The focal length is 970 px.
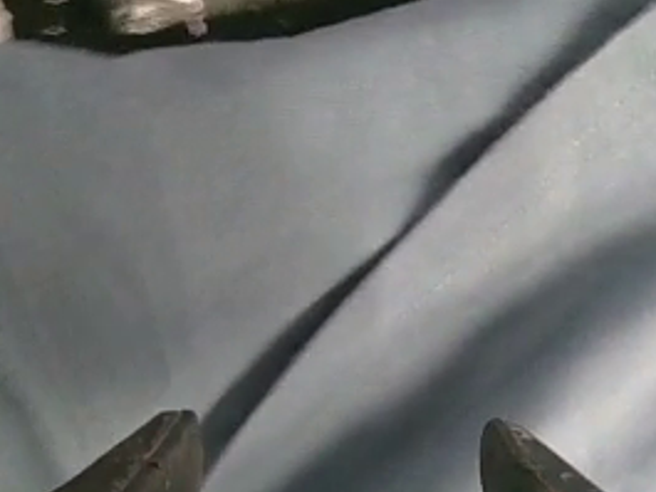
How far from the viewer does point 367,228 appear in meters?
0.18

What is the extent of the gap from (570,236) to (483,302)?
23mm

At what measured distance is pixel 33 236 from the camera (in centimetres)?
15.0

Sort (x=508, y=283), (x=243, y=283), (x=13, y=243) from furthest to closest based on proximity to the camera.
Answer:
1. (x=508, y=283)
2. (x=243, y=283)
3. (x=13, y=243)

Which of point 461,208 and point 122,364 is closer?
point 122,364

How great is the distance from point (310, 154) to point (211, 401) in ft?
0.16

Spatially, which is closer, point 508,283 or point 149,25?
point 149,25

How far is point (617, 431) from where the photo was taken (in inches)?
8.18

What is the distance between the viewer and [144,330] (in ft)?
0.54

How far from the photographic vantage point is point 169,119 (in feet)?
0.51

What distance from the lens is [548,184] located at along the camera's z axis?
19.1cm

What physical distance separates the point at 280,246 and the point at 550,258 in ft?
0.20

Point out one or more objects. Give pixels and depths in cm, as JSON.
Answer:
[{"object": "cloth", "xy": [548, 159], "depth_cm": 18.9}]

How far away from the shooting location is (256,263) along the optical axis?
0.17 m

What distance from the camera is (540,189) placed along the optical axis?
0.625 ft

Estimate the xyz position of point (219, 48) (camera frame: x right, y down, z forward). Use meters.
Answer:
(-0.018, -0.033, 0.164)

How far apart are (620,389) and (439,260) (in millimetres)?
51

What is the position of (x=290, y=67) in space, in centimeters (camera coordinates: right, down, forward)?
(-0.6, -3.0, 16.5)
